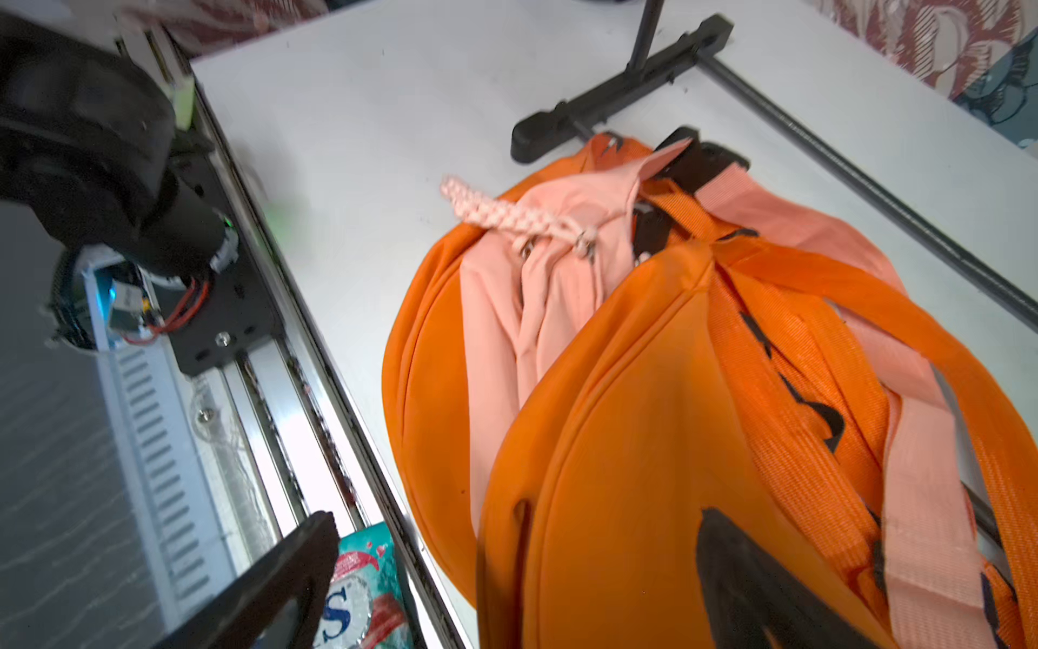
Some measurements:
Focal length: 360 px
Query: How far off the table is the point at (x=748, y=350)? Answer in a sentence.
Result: The point at (x=748, y=350) is 4.4 centimeters above the table.
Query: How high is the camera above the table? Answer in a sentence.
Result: The lens's height over the table is 27.4 centimeters.
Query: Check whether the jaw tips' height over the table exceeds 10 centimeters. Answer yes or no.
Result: Yes.
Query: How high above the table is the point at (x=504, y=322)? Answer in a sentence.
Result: The point at (x=504, y=322) is 10.2 centimeters above the table.
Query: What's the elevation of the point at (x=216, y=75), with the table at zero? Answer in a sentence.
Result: The point at (x=216, y=75) is 0.0 centimeters above the table.
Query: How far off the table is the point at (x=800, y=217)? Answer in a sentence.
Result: Relative to the table, the height of the point at (x=800, y=217) is 5.6 centimeters.
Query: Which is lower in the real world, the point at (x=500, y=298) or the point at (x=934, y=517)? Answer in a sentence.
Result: The one that's lower is the point at (x=934, y=517).
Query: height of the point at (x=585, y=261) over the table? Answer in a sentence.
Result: Relative to the table, the height of the point at (x=585, y=261) is 10.9 centimeters.
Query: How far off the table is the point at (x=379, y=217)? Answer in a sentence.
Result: The point at (x=379, y=217) is 0.0 centimeters above the table.
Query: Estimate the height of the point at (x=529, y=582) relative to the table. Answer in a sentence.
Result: Relative to the table, the height of the point at (x=529, y=582) is 12.2 centimeters.
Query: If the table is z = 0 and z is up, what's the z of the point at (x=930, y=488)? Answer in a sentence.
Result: The point at (x=930, y=488) is 4.3 centimeters above the table.
